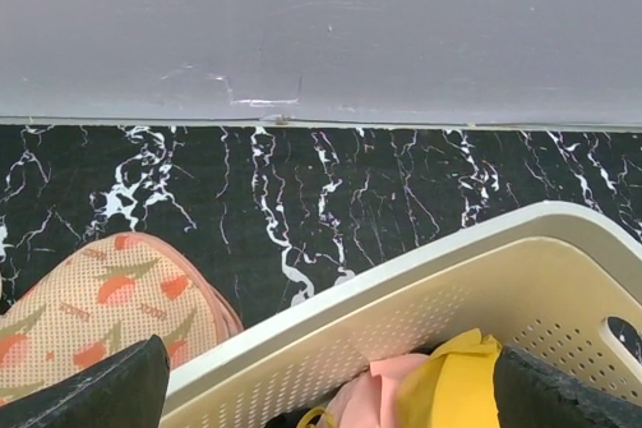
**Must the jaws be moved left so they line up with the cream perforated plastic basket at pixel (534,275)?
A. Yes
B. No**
B

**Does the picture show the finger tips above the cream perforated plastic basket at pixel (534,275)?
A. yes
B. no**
B

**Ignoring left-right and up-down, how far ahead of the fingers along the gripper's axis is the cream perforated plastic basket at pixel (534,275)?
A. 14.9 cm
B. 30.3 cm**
A

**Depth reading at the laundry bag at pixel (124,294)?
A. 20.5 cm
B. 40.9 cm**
B

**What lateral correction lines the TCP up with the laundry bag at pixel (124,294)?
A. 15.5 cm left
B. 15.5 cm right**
A

